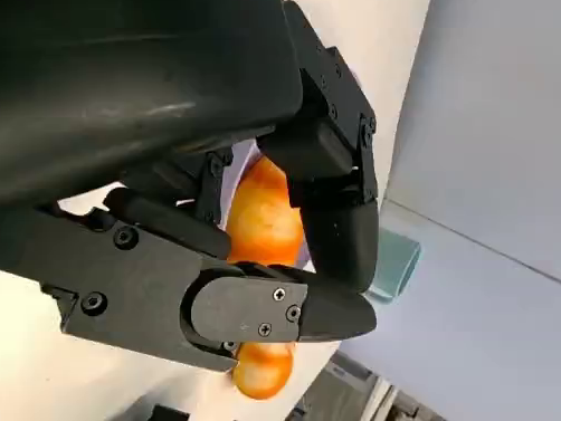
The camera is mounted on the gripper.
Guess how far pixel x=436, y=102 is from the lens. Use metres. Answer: 0.514 m, roughly.
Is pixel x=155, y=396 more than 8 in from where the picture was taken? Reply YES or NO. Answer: YES.
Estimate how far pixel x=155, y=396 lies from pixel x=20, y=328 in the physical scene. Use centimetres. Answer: Close to 15.8 cm.
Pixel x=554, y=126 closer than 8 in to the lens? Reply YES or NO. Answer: NO.
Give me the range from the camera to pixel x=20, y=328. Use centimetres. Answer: Somewhere near 20.7 cm.
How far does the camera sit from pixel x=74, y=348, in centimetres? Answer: 24.1 cm, roughly.
